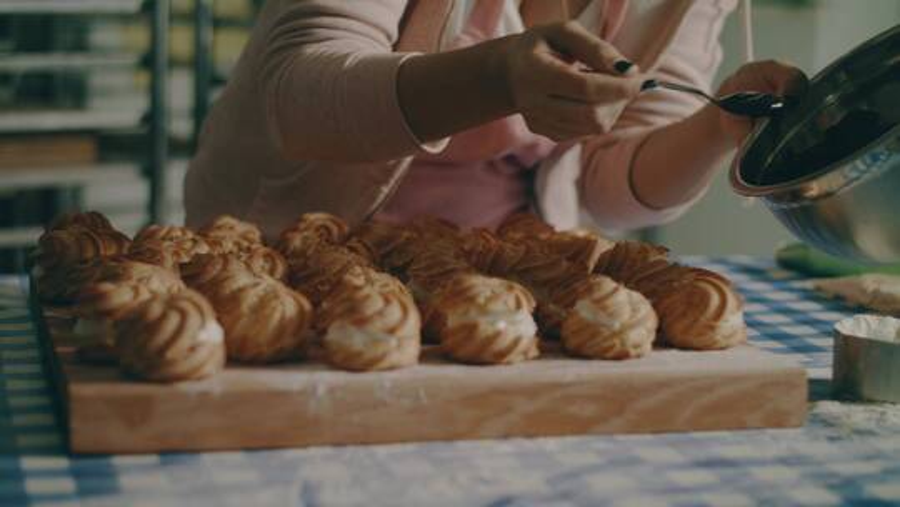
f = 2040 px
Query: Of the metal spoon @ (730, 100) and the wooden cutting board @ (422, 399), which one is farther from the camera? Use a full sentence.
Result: In terms of distance to the camera, between the wooden cutting board @ (422, 399) and the metal spoon @ (730, 100) the larger belongs to the metal spoon.
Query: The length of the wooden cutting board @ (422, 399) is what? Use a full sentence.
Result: The longest visible dimension of the wooden cutting board @ (422, 399) is 19.3 inches.
